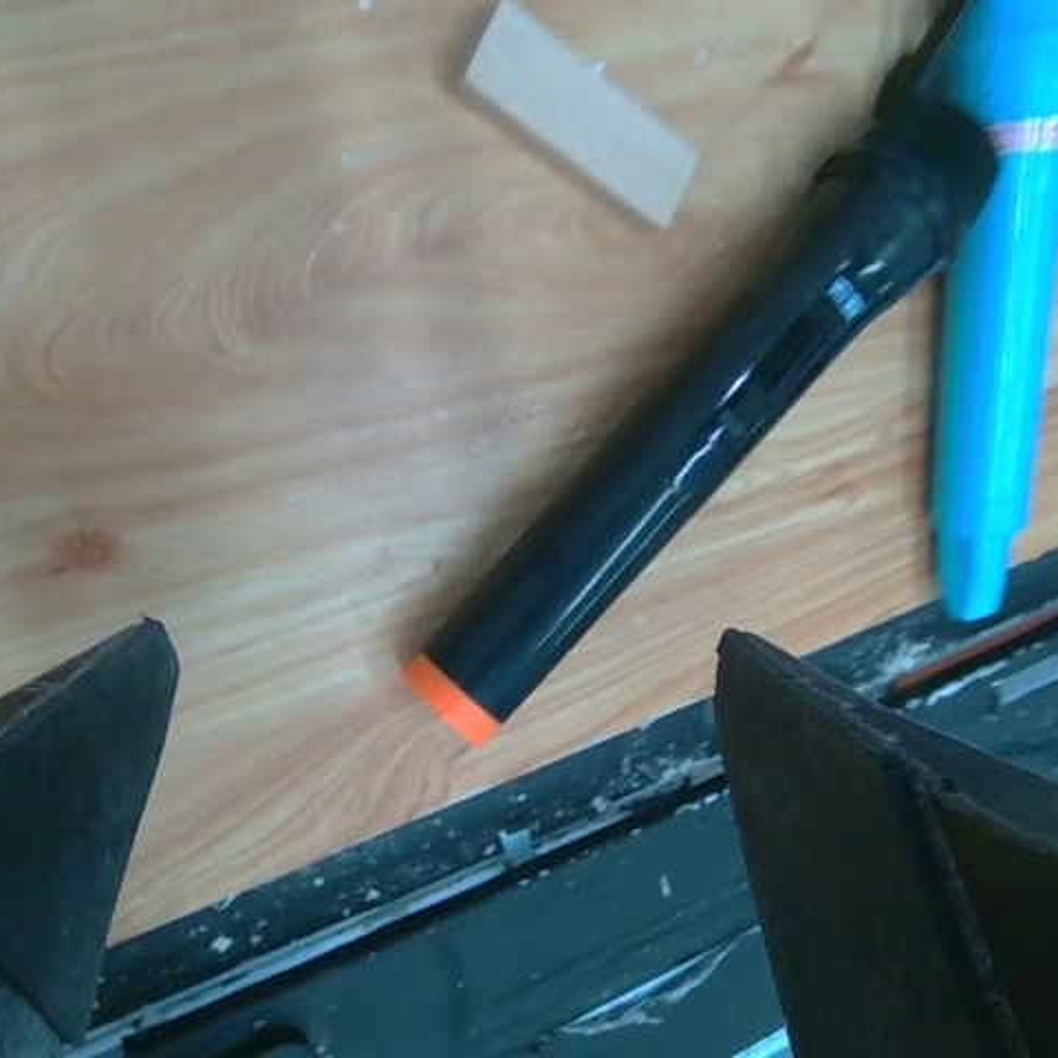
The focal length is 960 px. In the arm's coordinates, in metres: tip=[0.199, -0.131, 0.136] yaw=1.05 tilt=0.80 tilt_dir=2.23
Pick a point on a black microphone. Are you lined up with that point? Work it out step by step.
Black microphone: at (893, 203)
Where the gripper would land if it went straight down: (271, 524)
Gap right in the image ~ 0.177 m
Gap up in the image ~ 0.095 m
Image right, in the arm's axes = (cos(yaw), sin(yaw)) = (cos(1.05), sin(1.05)) = (0.498, 0.867)
Image up, in the arm's axes = (-sin(yaw), cos(yaw)) = (-0.867, 0.498)
Move = gap right * image right + gap up * image up = 0.177 * (0.498, 0.867) + 0.095 * (-0.867, 0.498) = (0.006, 0.201) m
New position = tip + move = (0.199, -0.131) + (0.006, 0.201) = (0.205, 0.070) m
Distance to move = sqrt(0.006**2 + 0.201**2) = 0.201 m
Lined up (within 0.02 m)? 0.201 >= 0.02, so no
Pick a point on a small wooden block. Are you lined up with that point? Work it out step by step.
Small wooden block: at (530, 78)
Where the gripper would land if it went straight down: (271, 524)
Gap right in the image ~ 0.069 m
Gap up in the image ~ 0.123 m
Image right, in the arm's axes = (cos(yaw), sin(yaw)) = (cos(1.05), sin(1.05)) = (0.498, 0.867)
Image up, in the arm's axes = (-sin(yaw), cos(yaw)) = (-0.867, 0.498)
Move = gap right * image right + gap up * image up = 0.069 * (0.498, 0.867) + 0.123 * (-0.867, 0.498) = (-0.072, 0.121) m
New position = tip + move = (0.199, -0.131) + (-0.072, 0.121) = (0.127, -0.010) m
Distance to move = sqrt((-0.072)**2 + 0.121**2) = 0.141 m
Lined up (within 0.02 m)? 0.141 >= 0.02, so no
